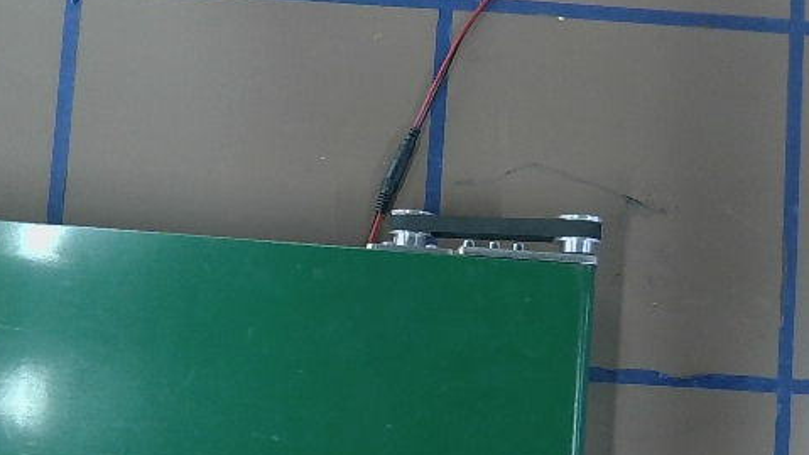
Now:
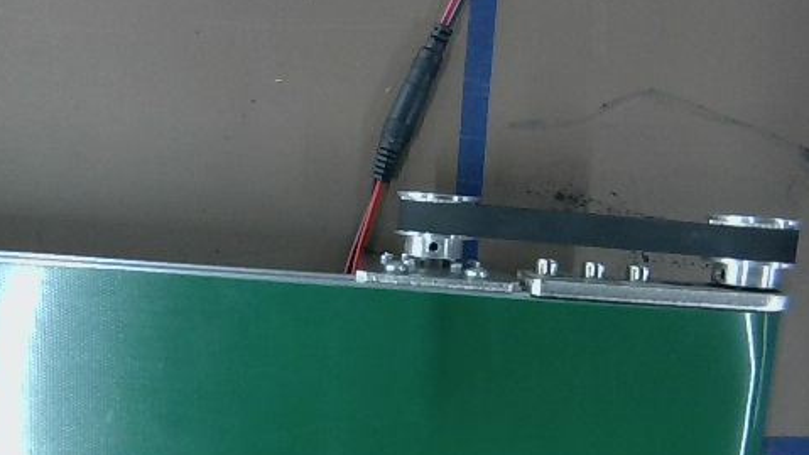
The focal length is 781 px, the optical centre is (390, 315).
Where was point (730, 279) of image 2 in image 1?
[567, 249]
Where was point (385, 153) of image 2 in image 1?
[383, 196]
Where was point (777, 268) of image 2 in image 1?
[590, 241]
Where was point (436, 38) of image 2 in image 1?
[411, 134]
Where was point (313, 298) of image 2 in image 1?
[344, 256]
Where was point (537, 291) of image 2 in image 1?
[461, 252]
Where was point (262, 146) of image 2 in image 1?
[312, 194]
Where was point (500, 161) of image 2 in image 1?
[449, 202]
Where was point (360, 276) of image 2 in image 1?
[369, 245]
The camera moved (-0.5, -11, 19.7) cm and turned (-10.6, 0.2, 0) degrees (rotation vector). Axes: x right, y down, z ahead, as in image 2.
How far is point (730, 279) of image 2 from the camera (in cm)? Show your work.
In image 1: (567, 249)
Lens distortion: small
With the camera's turn undone = (567, 249) rotated by (10.6, -0.2, 0) degrees = (570, 100)
Parallax in y = 100 - 279 = -179 px
Pixels from centre = 100 - 315 = -215 px
Depth = (focal length · move down - pixels from centre · move ahead) / parallax = (781 · (-11) - (-215) · 19.7) / (-179) = (-8591 - (-4235.5)) / (-179) = -4355.5 / (-179) = 24.3 cm
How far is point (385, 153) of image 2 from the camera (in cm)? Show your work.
In image 1: (383, 196)
Lens distortion: small
With the camera's turn undone = (383, 196) rotated by (10.6, -0.2, 0) degrees = (380, 42)
Parallax in y = 42 - 153 = -111 px
Pixels from centre = 42 - 315 = -273 px
Depth = (focal length · move down - pixels from centre · move ahead) / parallax = (781 · (-11) - (-273) · 19.7) / (-111) = (-8591 - (-5378.1)) / (-111) = -3212.9 / (-111) = 28.9 cm
